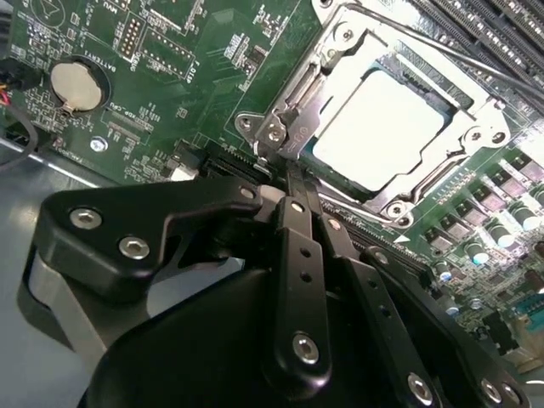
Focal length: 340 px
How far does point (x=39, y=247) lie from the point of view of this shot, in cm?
Maybe 6.8 cm.

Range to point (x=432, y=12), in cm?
Point (x=432, y=12) sits about 11.8 cm away.

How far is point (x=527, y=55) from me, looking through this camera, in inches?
Point (x=527, y=55) sits about 4.9 in away.

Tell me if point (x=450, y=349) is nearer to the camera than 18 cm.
Yes.

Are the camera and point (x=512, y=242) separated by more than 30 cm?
No.

